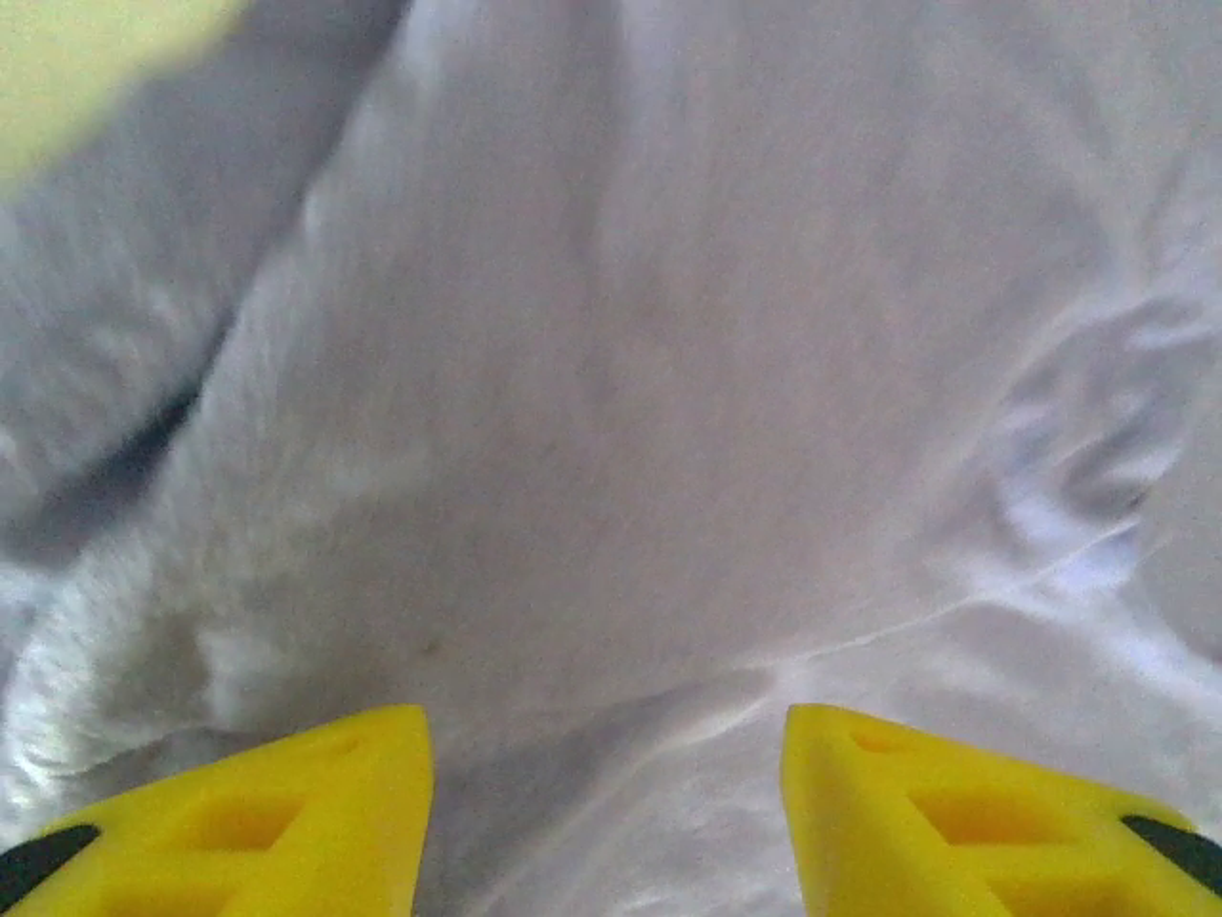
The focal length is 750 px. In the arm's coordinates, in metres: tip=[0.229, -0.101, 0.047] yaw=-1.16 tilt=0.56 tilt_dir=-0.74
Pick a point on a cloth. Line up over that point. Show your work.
Cloth: pixel (697, 367)
Where the gripper would land: (509, 645)
Gap right in the image ≈ 0.035 m
Gap up in the image ≈ 0.042 m
Image right, in the arm's axes = (cos(yaw), sin(yaw)) = (cos(-1.16), sin(-1.16)) = (0.399, -0.917)
Image up, in the arm's axes = (-sin(yaw), cos(yaw)) = (0.917, 0.399)
Move = gap right × image right + gap up × image up = 0.035 × (0.399, -0.917) + 0.042 × (0.917, 0.399) = (0.052, -0.015) m
New position = tip + move = (0.229, -0.101) + (0.052, -0.015) = (0.281, -0.116) m
Length of the move = √(0.052² + (-0.015)²) = 0.054 m
Lined up to begin with (within 0.02 m)? 0.054 ≥ 0.02, so no
